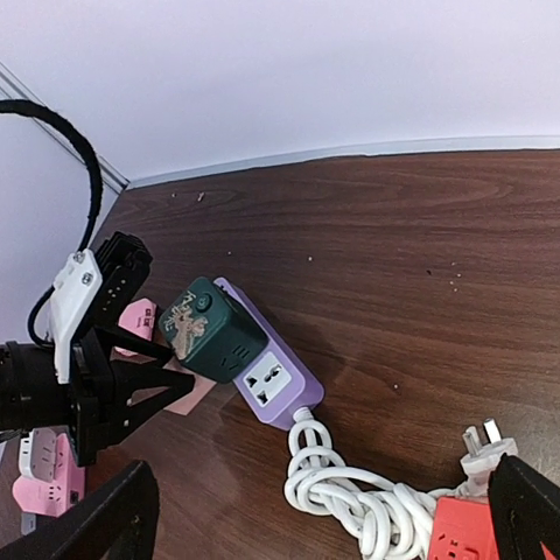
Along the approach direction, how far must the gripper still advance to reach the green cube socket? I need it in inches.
around 6.6 in
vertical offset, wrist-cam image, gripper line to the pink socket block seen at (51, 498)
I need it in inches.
down: 11.2 in
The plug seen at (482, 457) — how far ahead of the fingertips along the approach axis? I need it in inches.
around 3.0 in
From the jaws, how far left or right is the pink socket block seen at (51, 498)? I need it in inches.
left: 12.3 in
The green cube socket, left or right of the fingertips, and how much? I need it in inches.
left: 2.9 in
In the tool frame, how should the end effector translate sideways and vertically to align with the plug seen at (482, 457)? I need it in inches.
right: 3.6 in / down: 3.4 in
